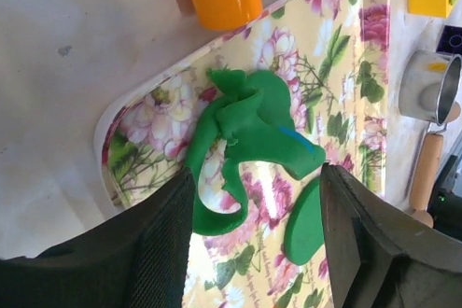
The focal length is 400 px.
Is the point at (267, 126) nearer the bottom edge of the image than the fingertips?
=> No
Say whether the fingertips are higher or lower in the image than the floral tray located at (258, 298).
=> Higher
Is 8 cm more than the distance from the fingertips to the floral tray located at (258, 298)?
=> No
